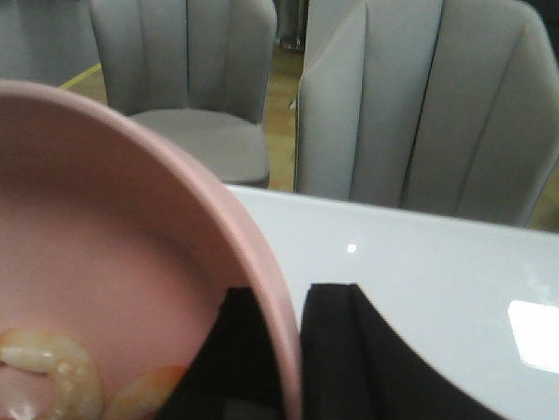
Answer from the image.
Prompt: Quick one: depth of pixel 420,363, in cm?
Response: Pixel 420,363 is at a depth of 8.2 cm.

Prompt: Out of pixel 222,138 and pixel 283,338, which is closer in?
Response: In the depth comparison of pixel 222,138 and pixel 283,338, the closer one is pixel 283,338.

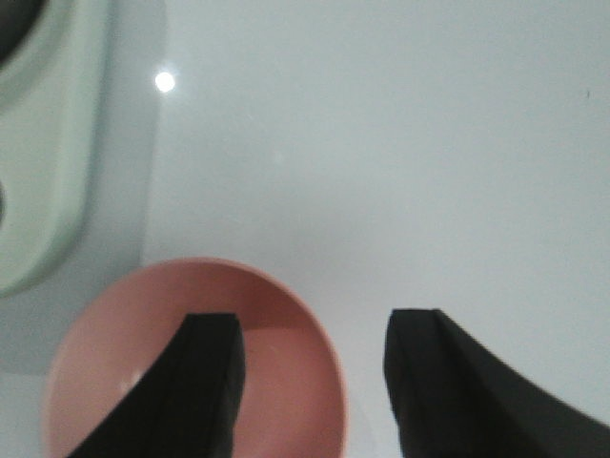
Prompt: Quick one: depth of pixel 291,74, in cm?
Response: Pixel 291,74 is at a depth of 30.6 cm.

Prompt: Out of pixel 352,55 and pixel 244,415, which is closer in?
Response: In the depth comparison of pixel 352,55 and pixel 244,415, the closer one is pixel 244,415.

